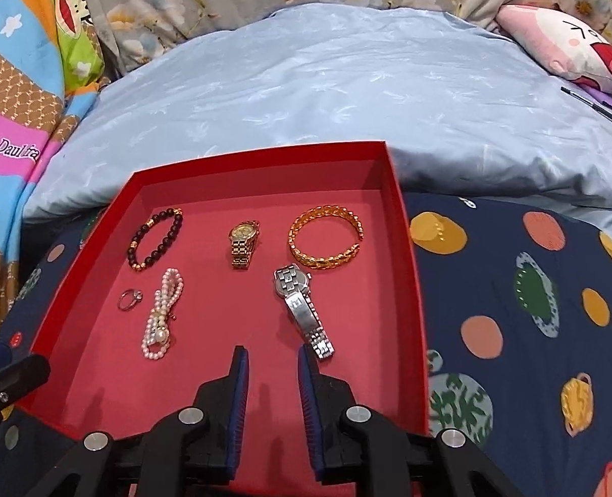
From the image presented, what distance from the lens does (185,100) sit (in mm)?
433

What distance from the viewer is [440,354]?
16.8 cm

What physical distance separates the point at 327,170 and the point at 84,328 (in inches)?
9.61

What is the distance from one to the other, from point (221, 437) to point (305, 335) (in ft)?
0.37

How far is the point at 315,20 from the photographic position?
2.355 feet

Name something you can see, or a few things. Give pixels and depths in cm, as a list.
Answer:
- planet-print bed cover [523,323]: 17.1 cm
- silver watch [303,311]: 18.0 cm

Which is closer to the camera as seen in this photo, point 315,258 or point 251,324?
point 251,324

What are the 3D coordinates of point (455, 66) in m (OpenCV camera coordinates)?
(0.274, -0.329, 0.445)

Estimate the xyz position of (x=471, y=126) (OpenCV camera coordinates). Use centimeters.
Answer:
(17.8, -13.2, 28.2)

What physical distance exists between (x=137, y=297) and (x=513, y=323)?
0.28 meters

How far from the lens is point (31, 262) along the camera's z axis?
1.165 ft

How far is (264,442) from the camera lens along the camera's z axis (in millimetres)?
146

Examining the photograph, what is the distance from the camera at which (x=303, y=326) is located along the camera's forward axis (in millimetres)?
179

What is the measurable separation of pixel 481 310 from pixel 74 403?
29.9 centimetres

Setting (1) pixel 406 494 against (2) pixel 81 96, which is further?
(2) pixel 81 96

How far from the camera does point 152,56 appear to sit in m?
0.87

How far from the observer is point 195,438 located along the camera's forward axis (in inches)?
2.56

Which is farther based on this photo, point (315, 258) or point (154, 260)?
point (154, 260)
